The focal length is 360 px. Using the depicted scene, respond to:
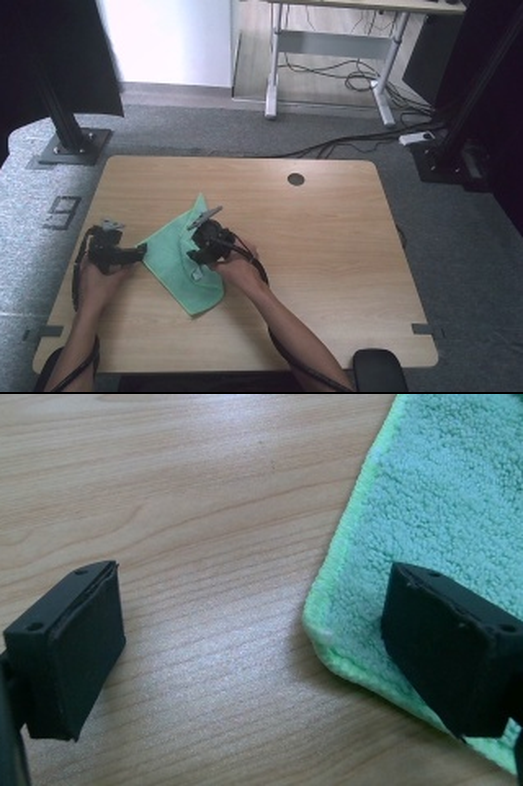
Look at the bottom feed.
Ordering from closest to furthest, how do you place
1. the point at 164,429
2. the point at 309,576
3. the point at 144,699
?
the point at 144,699
the point at 309,576
the point at 164,429

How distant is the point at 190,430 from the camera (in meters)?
0.139

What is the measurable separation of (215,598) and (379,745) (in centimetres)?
6.1

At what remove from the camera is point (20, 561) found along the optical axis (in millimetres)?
109

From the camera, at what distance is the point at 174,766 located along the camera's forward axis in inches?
3.50

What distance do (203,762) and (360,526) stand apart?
0.089 metres

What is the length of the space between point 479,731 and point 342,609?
0.044 metres

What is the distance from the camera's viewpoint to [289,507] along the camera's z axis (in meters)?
0.127

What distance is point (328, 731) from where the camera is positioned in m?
0.097

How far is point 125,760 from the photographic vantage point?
8.8cm

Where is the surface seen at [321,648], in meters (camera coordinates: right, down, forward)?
(0.017, 0.016, 0.102)

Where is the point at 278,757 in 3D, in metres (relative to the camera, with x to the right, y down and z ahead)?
(0.004, 0.044, 0.092)

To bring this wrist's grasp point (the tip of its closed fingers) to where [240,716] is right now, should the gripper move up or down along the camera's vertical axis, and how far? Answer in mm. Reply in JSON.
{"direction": "down", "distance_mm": 39}

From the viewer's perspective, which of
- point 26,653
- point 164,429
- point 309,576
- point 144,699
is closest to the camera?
point 26,653

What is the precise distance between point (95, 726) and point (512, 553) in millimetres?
142

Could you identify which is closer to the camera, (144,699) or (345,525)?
(144,699)

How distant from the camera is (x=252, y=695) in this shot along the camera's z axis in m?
0.099

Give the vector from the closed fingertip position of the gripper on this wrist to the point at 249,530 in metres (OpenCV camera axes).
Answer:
(0.000, -0.016, 0.014)

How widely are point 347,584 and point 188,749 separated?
2.58 inches

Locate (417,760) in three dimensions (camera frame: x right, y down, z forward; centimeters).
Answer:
(4.0, 4.4, 9.6)

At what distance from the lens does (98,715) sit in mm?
92

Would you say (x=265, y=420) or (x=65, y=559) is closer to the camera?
(x=65, y=559)

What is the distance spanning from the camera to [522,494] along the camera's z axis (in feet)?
0.455

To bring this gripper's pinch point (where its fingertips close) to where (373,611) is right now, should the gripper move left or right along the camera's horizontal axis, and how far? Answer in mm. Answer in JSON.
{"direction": "right", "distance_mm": 36}

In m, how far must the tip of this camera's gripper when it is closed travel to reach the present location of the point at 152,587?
0.030

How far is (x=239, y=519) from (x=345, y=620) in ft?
0.165

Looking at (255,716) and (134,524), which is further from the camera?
(134,524)
